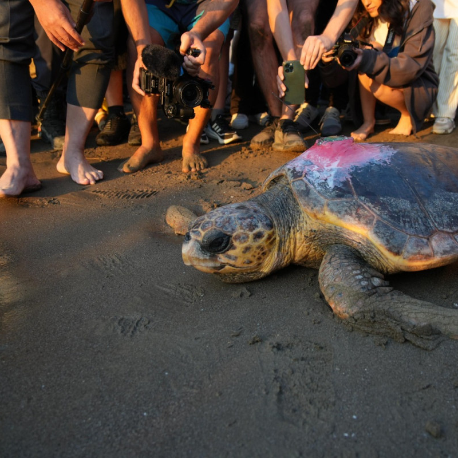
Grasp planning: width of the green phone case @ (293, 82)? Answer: About 0.07 meters
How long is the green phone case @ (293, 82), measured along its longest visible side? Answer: About 0.15 meters
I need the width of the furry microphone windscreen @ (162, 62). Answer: About 0.08 meters
